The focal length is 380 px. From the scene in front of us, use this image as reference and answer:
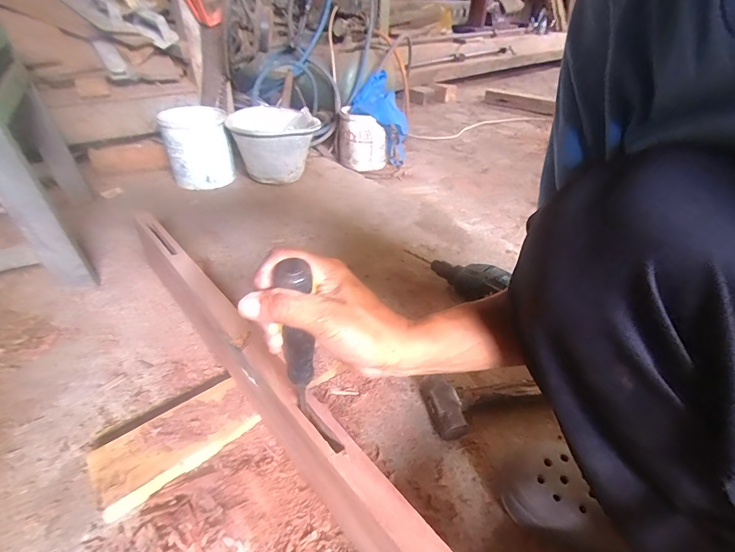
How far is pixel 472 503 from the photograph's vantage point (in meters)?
0.445

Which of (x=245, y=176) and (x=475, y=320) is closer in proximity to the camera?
(x=475, y=320)

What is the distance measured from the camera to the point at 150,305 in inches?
27.78

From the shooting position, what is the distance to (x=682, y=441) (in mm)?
204

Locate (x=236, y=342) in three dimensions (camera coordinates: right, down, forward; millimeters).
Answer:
(-160, 82, 461)

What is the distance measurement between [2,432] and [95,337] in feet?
0.573

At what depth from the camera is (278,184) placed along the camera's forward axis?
3.765ft

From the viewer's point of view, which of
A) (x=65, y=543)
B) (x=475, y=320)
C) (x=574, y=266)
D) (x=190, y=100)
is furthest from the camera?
(x=190, y=100)

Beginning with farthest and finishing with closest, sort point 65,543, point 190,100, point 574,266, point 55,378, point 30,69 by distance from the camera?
point 190,100 → point 30,69 → point 55,378 → point 65,543 → point 574,266

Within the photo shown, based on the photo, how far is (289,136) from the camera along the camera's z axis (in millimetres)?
1048

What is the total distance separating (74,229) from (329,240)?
1.957ft

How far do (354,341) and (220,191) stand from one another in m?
1.000

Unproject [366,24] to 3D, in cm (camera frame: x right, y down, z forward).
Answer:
(-0.6, -95.2, 143.3)

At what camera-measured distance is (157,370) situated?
1.927ft

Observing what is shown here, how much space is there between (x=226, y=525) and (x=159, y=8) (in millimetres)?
1503

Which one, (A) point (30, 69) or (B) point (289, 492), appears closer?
(B) point (289, 492)

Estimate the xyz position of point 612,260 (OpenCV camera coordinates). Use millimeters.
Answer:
(115, -7, 178)

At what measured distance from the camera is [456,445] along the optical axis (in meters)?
0.504

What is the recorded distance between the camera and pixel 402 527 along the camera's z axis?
0.299 meters

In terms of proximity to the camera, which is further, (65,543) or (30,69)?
(30,69)

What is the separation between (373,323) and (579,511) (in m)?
0.326

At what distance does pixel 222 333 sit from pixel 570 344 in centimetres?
40.9

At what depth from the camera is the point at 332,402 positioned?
0.542 m
